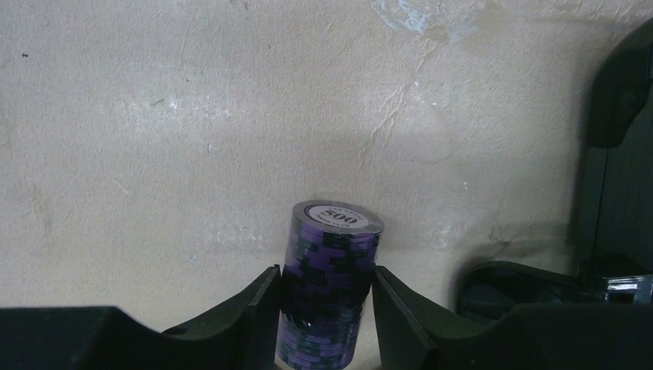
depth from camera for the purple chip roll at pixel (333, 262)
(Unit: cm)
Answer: 12.2
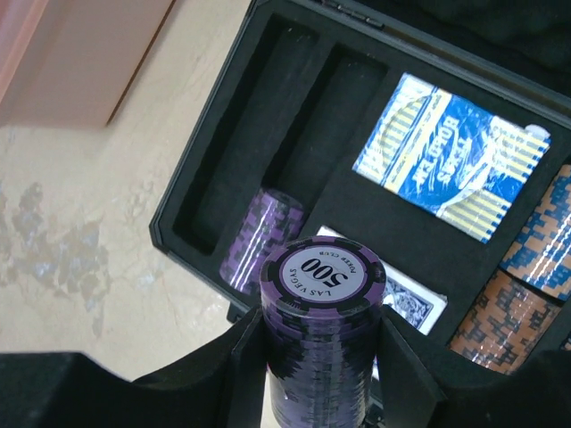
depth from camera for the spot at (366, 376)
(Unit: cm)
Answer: 12.6
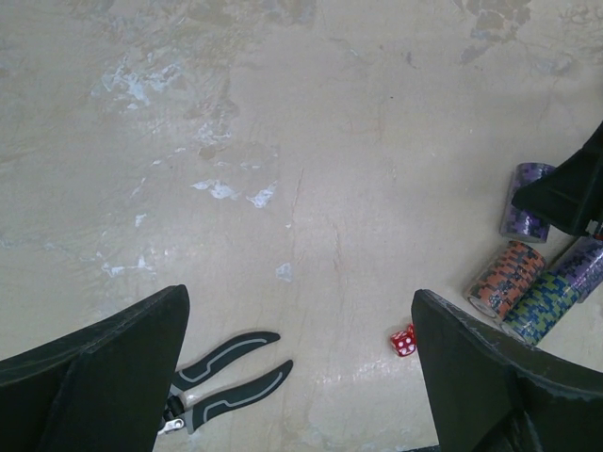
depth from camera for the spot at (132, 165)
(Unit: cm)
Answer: 35.9
